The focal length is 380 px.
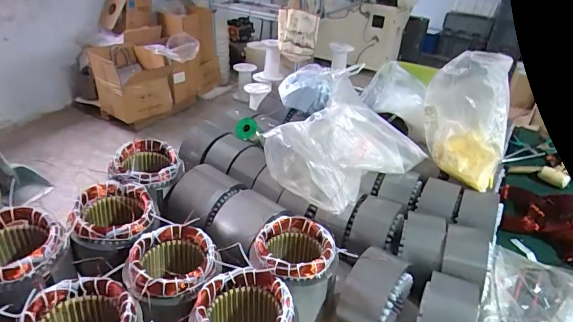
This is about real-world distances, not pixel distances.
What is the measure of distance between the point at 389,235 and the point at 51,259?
1.995 ft

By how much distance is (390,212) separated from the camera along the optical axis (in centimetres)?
83.0

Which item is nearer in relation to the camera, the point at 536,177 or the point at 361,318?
the point at 361,318

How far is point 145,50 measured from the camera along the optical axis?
258.4 centimetres

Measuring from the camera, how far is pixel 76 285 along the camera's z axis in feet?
1.820

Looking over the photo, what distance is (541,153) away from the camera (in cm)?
134.0

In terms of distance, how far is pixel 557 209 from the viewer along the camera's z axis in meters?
1.042

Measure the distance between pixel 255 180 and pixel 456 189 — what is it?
466 millimetres

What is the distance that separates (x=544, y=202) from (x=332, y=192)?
706 millimetres

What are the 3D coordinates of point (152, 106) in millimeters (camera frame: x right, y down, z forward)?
(-926, -376, 2630)

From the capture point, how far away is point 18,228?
66.1 cm

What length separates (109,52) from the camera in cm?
245.3

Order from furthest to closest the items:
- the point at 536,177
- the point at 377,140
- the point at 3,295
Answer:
the point at 536,177 → the point at 377,140 → the point at 3,295

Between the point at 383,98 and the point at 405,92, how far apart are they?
6.7cm

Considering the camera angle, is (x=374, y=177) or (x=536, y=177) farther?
(x=536, y=177)

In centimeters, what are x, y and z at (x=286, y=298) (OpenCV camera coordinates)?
(0.0, 20.1, 55.9)

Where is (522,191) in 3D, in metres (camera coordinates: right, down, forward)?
(0.673, 0.087, 1.090)

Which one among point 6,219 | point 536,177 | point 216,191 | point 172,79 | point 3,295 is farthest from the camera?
point 172,79

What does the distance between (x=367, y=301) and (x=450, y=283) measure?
0.140 metres

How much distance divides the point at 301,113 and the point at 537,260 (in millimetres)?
715

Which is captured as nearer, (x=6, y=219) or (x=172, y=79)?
(x=6, y=219)

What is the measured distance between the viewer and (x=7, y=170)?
6.803ft

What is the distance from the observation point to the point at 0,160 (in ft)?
6.758
